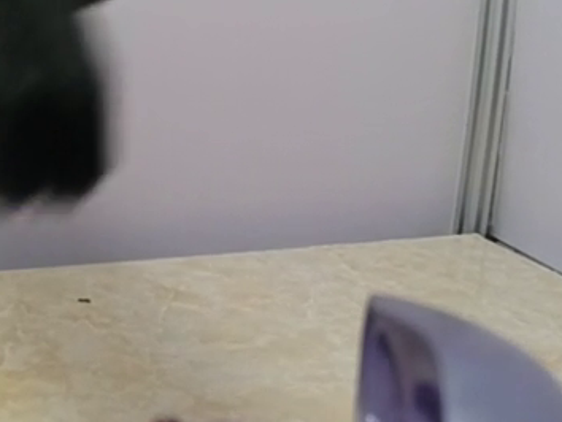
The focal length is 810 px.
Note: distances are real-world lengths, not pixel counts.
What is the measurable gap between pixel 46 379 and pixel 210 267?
0.876ft

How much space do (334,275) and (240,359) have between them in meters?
0.211

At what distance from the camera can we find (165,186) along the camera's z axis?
82.1 cm

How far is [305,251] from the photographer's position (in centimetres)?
84.0

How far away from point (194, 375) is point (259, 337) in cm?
8.5

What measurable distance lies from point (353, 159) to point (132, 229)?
264 mm

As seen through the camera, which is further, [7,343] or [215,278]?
[215,278]

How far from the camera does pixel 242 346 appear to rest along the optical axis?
1.987ft

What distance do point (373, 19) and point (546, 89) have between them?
21.1 cm

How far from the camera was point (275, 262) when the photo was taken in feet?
2.611

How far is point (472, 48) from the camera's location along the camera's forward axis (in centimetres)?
94.6

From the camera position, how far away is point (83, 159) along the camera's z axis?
0.241 feet

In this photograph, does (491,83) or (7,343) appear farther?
(491,83)

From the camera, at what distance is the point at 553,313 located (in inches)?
28.13

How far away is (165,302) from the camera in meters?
0.679

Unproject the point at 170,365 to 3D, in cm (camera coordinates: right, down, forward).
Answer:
(-7.8, 11.0, 56.4)

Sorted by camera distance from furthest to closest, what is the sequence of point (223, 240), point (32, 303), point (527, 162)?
point (527, 162) > point (223, 240) > point (32, 303)

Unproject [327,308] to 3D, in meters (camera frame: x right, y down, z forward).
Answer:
(0.040, 0.084, 0.694)

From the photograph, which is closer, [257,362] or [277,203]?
[257,362]

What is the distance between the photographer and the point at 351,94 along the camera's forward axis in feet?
2.916

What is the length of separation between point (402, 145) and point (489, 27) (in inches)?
6.88

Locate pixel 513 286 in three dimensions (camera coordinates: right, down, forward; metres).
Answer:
(0.229, 0.074, 0.782)

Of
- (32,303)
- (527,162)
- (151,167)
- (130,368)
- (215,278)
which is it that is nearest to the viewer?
(130,368)
